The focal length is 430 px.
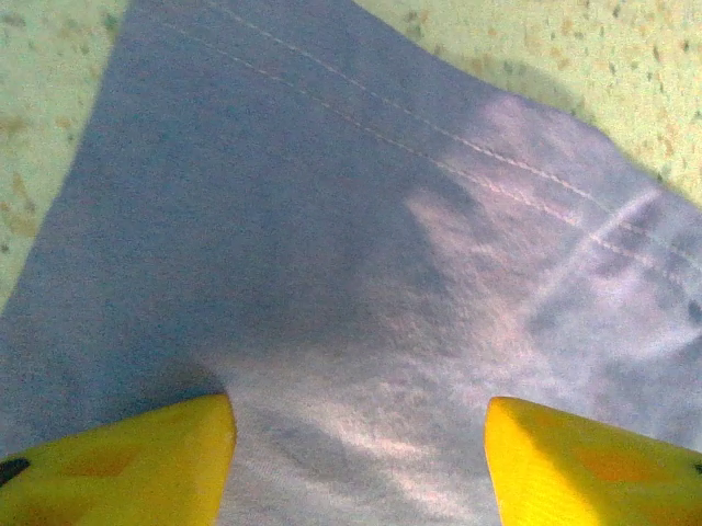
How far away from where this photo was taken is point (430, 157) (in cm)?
9.7

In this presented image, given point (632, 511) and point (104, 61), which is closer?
point (632, 511)

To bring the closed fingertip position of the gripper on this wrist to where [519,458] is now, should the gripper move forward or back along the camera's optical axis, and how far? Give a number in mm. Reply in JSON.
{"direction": "back", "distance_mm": 18}

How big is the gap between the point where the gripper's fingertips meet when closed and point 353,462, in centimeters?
1.8

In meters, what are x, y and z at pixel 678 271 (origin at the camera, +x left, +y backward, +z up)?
(-0.093, -0.120, -0.003)

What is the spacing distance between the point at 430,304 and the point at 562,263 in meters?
0.038

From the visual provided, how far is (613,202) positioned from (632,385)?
54 mm

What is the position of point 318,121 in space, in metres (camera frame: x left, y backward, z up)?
(0.007, -0.090, 0.030)

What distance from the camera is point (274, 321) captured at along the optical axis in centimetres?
9.4

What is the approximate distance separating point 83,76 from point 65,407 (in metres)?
0.065

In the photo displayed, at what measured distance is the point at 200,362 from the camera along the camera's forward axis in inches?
3.59

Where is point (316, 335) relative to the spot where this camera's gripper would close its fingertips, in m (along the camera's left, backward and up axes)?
(0.009, -0.003, 0.018)

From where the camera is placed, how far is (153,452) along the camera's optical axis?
0.221 ft

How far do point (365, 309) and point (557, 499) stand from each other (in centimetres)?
5.1

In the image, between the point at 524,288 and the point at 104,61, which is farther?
the point at 524,288

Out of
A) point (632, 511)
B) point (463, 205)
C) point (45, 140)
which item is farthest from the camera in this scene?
point (463, 205)

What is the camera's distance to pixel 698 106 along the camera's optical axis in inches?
4.45

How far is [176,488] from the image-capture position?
0.068m

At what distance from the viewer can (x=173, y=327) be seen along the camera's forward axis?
0.089 meters

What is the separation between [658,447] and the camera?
6.8 cm

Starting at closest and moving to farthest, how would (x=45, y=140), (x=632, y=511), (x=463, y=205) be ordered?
(x=632, y=511) < (x=45, y=140) < (x=463, y=205)

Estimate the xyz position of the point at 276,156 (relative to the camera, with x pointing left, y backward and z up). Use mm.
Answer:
(15, -89, 22)

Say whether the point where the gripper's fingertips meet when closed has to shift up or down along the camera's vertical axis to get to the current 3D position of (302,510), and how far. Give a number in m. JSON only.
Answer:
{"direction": "down", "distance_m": 0.026}

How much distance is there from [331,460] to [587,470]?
57 millimetres

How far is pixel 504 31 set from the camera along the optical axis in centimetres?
9.7
